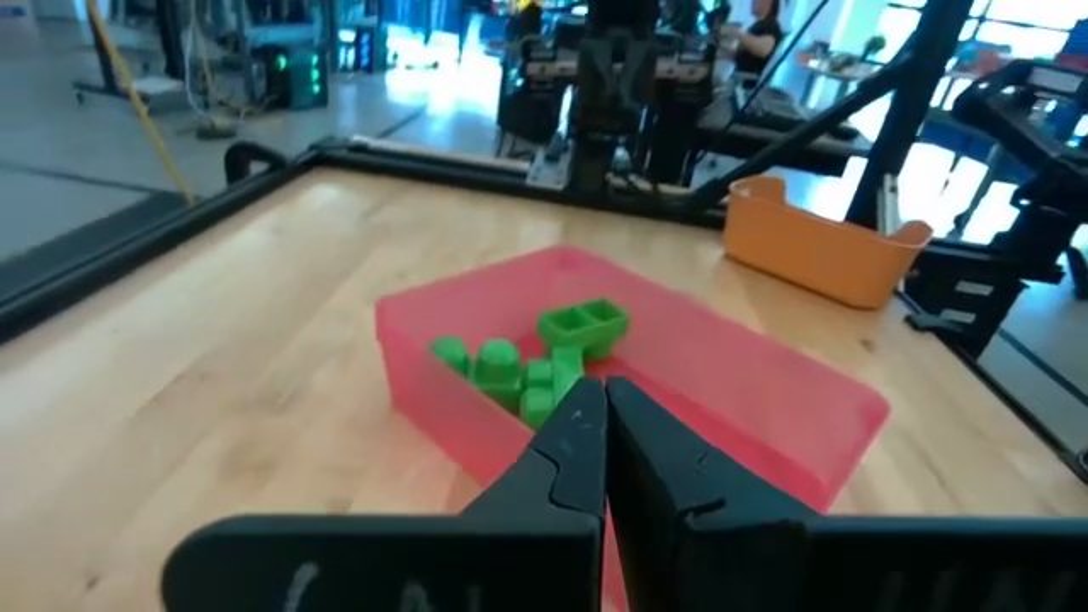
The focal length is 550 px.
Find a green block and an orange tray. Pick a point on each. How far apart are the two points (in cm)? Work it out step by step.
Green block: at (583, 325), depth: about 39.8 cm
Orange tray: at (847, 262), depth: about 55.4 cm
Gap in the image plane: about 28.3 cm
Depth gap = 55.4 - 39.8 = 15.6 cm
Total distance = sqrt(gap in the image plane^2 + depth gap^2) = sqrt(28.3^2 + 15.6^2) = 32.3 cm
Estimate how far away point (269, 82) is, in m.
4.546
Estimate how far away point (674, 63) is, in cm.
51.7
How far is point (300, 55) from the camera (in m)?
4.543
